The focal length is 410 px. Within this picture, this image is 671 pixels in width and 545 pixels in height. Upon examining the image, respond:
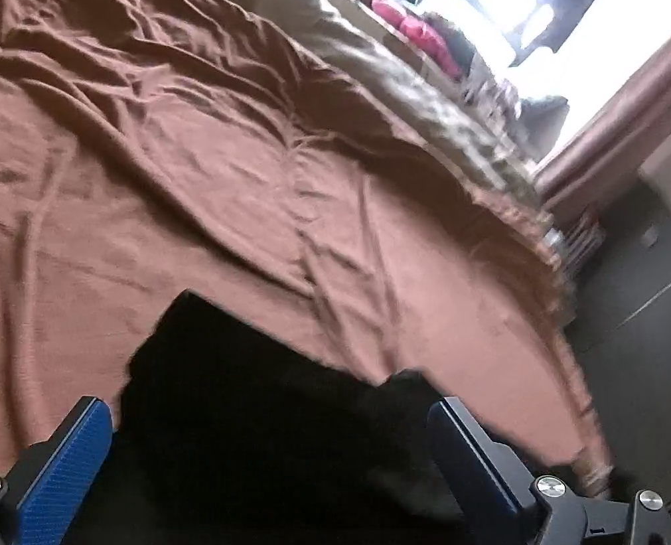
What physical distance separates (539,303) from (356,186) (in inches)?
22.07

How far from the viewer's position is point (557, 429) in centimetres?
62.7

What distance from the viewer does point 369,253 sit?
487 millimetres

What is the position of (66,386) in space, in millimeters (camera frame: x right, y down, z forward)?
(-133, 58, 167)

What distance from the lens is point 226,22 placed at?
57.1cm

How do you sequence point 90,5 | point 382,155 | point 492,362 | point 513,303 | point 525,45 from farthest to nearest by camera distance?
point 525,45, point 513,303, point 382,155, point 492,362, point 90,5

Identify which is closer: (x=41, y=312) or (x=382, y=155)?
(x=41, y=312)

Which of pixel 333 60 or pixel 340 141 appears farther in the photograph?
pixel 333 60

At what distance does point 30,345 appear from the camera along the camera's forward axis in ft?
0.54

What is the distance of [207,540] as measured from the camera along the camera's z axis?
0.16 metres

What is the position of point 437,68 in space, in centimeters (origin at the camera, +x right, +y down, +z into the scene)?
(43.7, -81.0, 146.7)

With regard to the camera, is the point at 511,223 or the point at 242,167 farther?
the point at 511,223

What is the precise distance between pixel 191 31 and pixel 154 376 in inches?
21.28

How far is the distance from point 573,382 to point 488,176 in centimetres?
54.9

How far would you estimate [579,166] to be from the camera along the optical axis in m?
1.59

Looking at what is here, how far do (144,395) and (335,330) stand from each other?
0.620 feet

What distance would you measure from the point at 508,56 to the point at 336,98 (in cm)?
175.9

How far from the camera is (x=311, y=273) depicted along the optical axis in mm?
379

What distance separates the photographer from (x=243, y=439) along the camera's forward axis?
207 mm

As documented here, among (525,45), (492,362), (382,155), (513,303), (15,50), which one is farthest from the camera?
(525,45)

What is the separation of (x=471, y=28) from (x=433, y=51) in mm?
569

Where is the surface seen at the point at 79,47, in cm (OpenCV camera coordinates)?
(-26.8, -25.5, 33.4)

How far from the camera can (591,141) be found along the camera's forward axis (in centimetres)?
152.8
